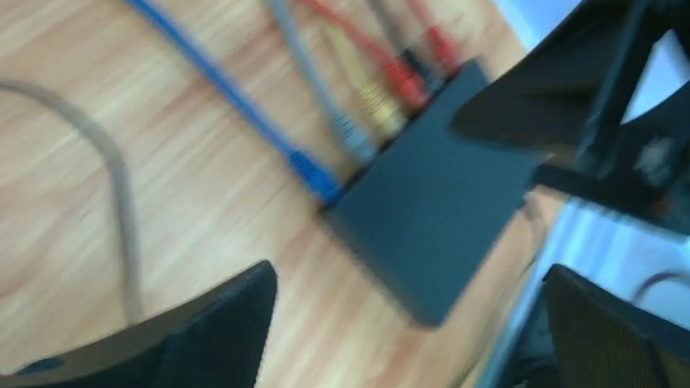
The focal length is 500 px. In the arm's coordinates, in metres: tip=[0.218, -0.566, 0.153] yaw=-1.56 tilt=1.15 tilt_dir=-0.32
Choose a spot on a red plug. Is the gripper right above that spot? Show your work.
Red plug: at (443, 47)
Where the gripper would land: (255, 285)
Offset right in the picture ≈ 0.110 m
Offset up in the picture ≈ 0.161 m
Picture right, in the arm's axes = (cos(yaw), sin(yaw)) = (cos(-1.56), sin(-1.56)) = (0.011, -1.000)
Picture up, in the arm's axes = (-sin(yaw), cos(yaw)) = (1.000, 0.011)
Move = offset right * picture right + offset up * picture up = 0.110 * (0.011, -1.000) + 0.161 * (1.000, 0.011) = (0.162, -0.108) m
Target = tip + move = (0.218, -0.566) + (0.162, -0.108) = (0.380, -0.674) m
Length of the move = sqrt(0.162^2 + (-0.108)^2) = 0.195 m
Lined up (within 0.02 m)? 0.195 >= 0.02, so no
